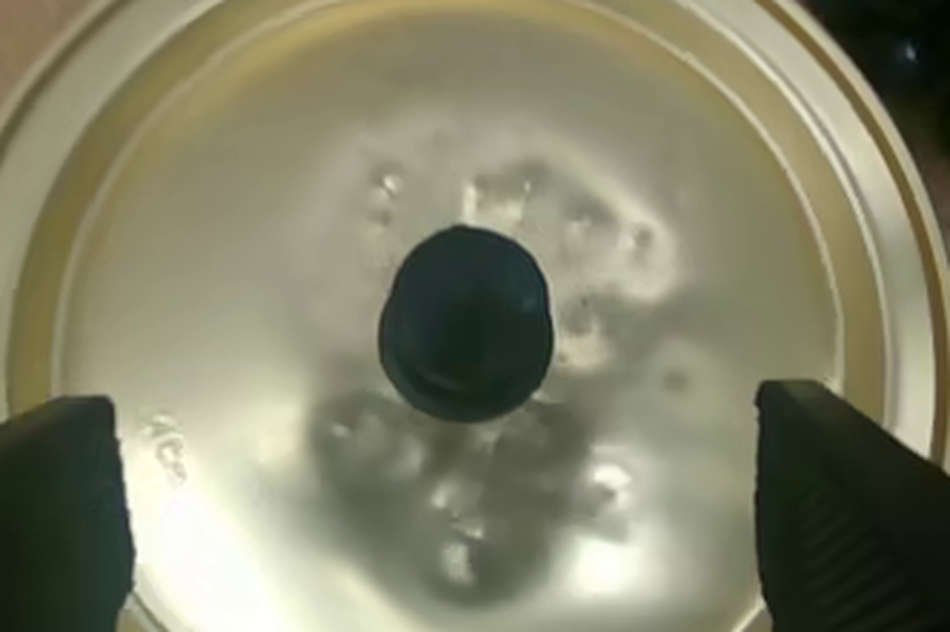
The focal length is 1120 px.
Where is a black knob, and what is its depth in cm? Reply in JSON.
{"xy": [464, 327], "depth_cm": 15.8}
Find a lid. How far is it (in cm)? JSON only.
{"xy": [430, 198], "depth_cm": 19.1}
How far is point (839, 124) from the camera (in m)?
0.206
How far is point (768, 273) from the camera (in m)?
0.199
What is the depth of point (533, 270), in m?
0.163
